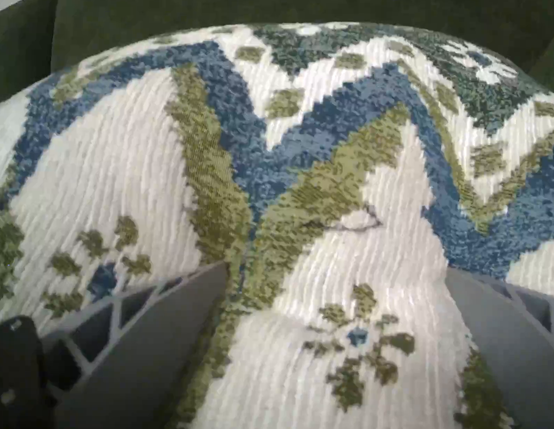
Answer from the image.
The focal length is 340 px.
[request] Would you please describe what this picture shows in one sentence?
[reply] A gripper's grey jaws are at the edge of the view, facing a textured fabric item patterned with white, blue and green zigzags and flowers, with a dark green surface behind it.
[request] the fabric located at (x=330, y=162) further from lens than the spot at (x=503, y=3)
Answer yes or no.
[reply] no
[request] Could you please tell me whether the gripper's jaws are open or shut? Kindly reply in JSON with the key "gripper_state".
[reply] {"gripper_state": "open"}
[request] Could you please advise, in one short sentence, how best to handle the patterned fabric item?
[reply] Grip it gently by a fold of the fabric, taking care not to snag the loose thread on its surface.
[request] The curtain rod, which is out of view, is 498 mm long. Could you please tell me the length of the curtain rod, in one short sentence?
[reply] The curtain rod is 498 mm long.
